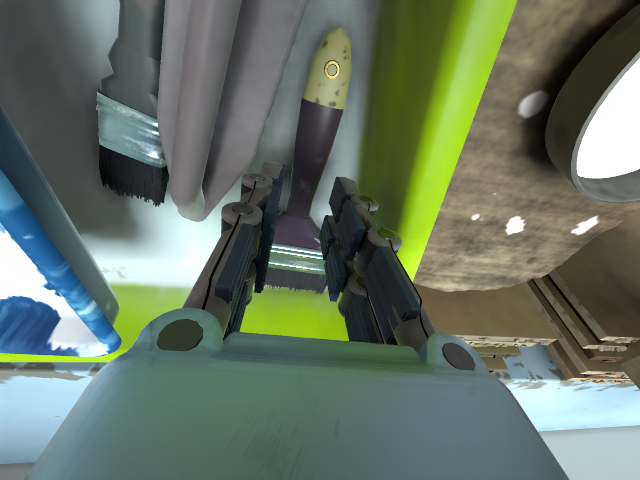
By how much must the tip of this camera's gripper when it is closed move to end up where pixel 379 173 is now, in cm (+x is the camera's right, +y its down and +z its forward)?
(4.7, -3.0, 0.7)

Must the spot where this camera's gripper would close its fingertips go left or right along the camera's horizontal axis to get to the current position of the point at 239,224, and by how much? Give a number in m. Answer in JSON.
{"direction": "left", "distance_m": 0.019}

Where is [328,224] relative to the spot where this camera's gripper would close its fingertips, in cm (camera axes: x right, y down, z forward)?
(1.5, 0.2, 1.2)

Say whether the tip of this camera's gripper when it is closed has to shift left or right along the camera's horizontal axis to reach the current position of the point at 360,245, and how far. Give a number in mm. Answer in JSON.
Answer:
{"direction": "right", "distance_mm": 29}

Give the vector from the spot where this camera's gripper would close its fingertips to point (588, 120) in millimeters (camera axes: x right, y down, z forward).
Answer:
(154, -52, -15)

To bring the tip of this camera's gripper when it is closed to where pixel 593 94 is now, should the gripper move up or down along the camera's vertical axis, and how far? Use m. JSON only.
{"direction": "up", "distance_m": 0.064}

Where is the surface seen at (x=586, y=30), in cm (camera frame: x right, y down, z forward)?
(15.5, -12.2, 14.3)

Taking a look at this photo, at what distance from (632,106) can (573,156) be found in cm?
5.1

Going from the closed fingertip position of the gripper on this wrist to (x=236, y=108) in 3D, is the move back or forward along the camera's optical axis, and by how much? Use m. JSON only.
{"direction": "back", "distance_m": 0.018}

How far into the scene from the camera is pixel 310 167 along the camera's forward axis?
0.173 metres

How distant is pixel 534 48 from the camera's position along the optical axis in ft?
0.485

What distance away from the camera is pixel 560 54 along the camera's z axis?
5.92 inches

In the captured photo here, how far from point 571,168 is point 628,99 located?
0.165 feet

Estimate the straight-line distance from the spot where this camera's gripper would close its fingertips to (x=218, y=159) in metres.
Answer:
0.063

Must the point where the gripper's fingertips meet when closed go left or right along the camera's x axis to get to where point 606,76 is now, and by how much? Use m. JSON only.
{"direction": "right", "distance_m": 0.155}

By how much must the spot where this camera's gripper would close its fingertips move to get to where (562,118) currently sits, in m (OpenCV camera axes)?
(0.157, -0.061, 0.002)

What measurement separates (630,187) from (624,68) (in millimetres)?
102

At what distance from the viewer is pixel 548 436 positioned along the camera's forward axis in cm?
61.0

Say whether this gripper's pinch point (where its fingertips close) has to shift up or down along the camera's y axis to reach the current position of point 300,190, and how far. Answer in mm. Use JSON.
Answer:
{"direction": "up", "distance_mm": 25}

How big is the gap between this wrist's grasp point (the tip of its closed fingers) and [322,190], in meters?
0.063
